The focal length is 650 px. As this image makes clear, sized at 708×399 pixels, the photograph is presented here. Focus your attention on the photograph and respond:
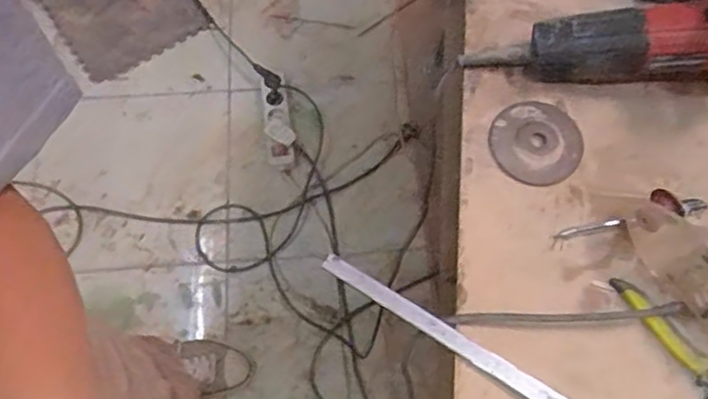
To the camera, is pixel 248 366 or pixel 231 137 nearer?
pixel 248 366

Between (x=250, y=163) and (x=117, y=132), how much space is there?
1.081 feet

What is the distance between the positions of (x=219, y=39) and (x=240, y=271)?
54.3 cm

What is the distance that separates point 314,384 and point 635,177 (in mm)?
792

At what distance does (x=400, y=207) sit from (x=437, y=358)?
0.325 metres

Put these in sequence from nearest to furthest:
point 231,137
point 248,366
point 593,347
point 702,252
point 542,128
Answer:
point 702,252 < point 593,347 < point 542,128 < point 248,366 < point 231,137

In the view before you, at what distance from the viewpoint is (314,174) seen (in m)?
1.366

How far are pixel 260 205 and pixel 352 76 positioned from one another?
374 mm

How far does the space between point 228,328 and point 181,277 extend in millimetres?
141

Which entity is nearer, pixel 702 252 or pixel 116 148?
pixel 702 252

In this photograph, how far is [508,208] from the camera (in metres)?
0.604

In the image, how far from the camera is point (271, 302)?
1.285m

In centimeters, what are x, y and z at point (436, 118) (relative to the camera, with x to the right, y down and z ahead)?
(17.9, -17.5, 140.1)

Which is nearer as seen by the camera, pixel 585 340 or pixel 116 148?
pixel 585 340

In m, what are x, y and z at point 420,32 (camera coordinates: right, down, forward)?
(0.152, -0.383, 1.482)

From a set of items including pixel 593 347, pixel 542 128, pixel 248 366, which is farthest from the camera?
pixel 248 366

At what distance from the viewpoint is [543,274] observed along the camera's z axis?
57.7cm

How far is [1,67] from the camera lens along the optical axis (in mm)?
301

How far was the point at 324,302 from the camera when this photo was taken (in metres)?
1.274

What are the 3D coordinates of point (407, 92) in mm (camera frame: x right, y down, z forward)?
(119, -240, 1449)

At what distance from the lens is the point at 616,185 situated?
61.1cm

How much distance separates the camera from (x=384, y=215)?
1353 millimetres

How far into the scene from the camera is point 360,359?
1222 millimetres
